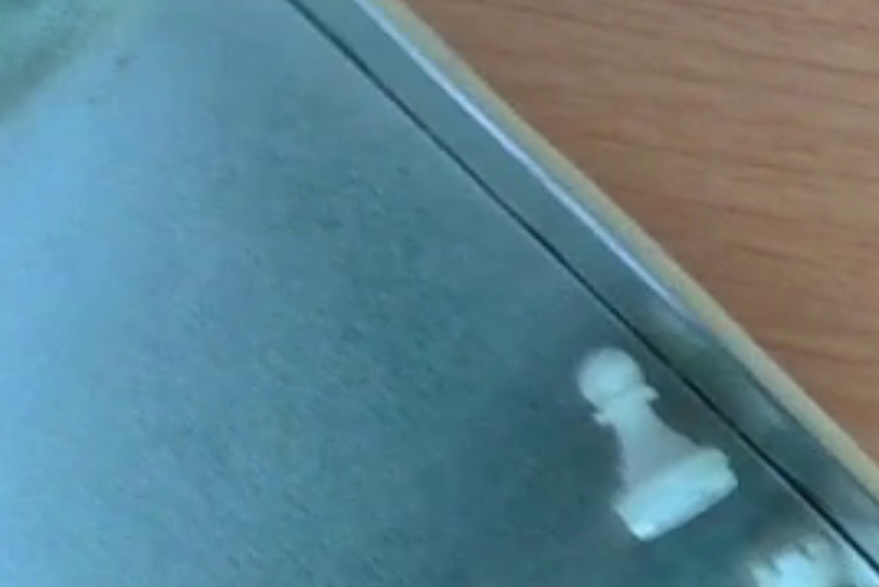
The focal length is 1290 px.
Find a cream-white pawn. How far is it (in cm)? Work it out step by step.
Location: (674, 477)
Edges: (582, 365), (695, 515)
Apparent span = √((695 − 582)² + (515 − 365)²) = 188 px
Real span ≈ 2.6 cm
Distance from the camera = focal length × real span ÷ apparent span = 1290 × 2.6 ÷ 188 = 17.8 cm
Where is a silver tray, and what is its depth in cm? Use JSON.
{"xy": [83, 319], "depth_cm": 17.9}
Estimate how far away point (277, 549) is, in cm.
17.6
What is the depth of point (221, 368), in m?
0.18
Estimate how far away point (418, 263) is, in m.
0.18
